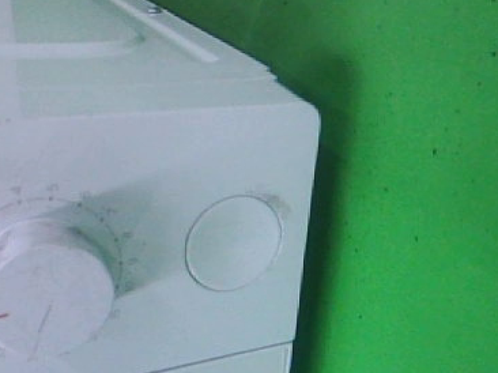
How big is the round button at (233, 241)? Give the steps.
Physical size ≈ 3.4 cm
Edges: (196, 279), (268, 207)
Size in the image = √((268 − 196)² + (279 − 207)²) = 102 px
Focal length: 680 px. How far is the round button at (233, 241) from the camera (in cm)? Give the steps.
Distance = focal length × physical size / size in the image = 680 × 3.4 / 102 = 22.7 cm
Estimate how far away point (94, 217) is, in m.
0.200
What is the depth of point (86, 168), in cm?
19.3
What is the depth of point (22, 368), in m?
0.216
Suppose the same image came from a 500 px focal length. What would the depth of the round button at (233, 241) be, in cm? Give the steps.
Distance = focal length × physical size / size in the image = 500 × 3.4 / 102 = 16.7 cm
